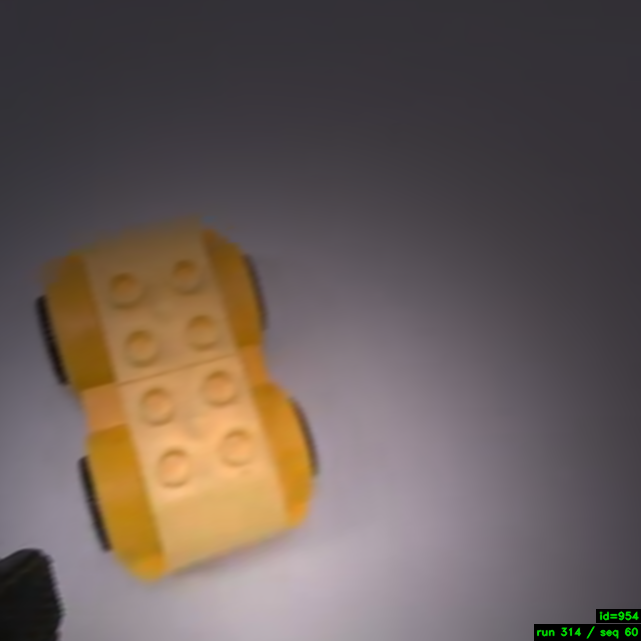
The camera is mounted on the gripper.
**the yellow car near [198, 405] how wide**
5 cm

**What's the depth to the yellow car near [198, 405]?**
17 cm

